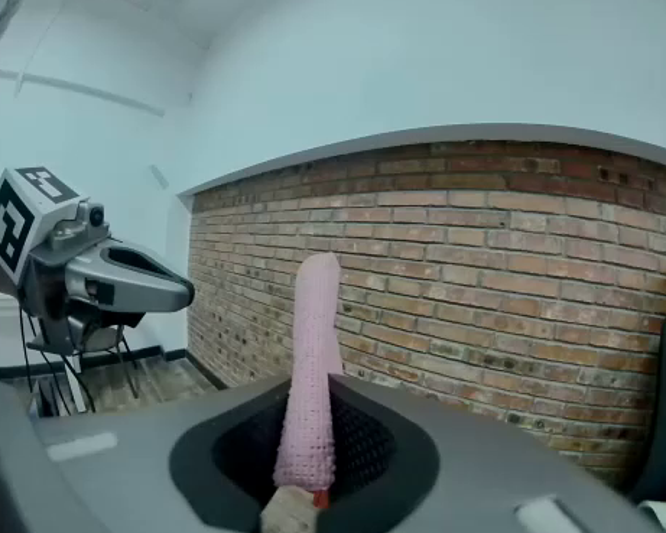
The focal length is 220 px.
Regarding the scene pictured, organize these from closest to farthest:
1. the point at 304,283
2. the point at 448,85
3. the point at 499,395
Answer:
the point at 304,283
the point at 448,85
the point at 499,395

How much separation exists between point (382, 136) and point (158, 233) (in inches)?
69.16

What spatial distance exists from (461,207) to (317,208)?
0.550m

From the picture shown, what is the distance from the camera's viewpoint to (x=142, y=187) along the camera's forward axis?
1296mm

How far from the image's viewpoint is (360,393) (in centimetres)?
7.8

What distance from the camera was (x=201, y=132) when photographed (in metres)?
1.259

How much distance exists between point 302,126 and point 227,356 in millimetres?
1377

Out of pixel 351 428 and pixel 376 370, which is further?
pixel 376 370

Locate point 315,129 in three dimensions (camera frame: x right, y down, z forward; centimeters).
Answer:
(-5.8, -51.0, 73.2)

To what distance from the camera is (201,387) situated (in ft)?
4.266

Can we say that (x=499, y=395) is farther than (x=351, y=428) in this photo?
Yes

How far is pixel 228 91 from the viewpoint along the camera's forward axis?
1.099m

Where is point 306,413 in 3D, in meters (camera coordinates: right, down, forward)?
(-0.009, 0.058, 0.075)

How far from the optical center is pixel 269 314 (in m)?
1.056

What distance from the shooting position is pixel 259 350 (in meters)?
1.095

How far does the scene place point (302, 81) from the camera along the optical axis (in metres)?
0.774

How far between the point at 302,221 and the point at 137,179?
1.494 meters
